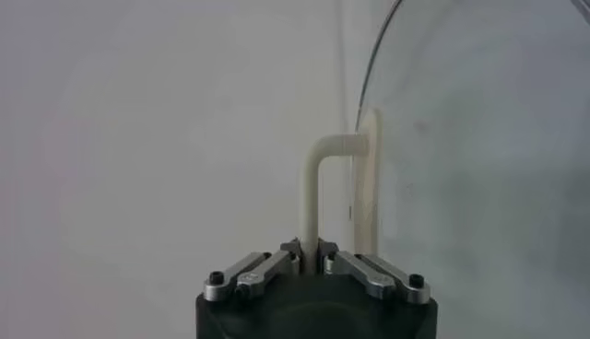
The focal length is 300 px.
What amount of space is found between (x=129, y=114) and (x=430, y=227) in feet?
1.671

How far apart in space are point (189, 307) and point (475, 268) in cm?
49.0

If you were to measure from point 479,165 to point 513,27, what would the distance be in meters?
0.094

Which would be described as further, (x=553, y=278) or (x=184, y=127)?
(x=184, y=127)

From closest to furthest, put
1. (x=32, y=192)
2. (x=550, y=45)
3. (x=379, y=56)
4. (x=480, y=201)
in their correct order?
(x=550, y=45) < (x=480, y=201) < (x=379, y=56) < (x=32, y=192)

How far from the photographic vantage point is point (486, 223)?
8.80 inches

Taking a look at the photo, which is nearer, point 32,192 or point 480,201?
point 480,201

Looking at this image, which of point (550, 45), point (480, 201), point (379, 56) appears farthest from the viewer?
point (379, 56)

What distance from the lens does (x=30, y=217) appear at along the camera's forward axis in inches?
20.36

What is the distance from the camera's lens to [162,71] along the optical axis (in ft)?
1.756

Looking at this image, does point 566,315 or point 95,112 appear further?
point 95,112

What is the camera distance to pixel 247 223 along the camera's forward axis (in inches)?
21.97

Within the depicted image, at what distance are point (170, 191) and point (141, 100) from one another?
0.167 m

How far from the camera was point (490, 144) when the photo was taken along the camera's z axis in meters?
0.215

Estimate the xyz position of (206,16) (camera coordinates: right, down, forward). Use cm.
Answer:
(-16.3, -27.8, 54.2)

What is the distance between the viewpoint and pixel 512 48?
0.629 ft

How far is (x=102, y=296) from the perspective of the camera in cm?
53.3

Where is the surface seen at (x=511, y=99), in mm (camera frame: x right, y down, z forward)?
(139, -47, 195)

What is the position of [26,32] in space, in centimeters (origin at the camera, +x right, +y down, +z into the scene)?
(-46.0, -23.5, 51.2)

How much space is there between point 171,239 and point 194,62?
0.321 meters

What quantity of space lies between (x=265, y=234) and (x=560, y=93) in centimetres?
47.4

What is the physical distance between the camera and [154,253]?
54.1cm

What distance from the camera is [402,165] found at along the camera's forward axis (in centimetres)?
35.0
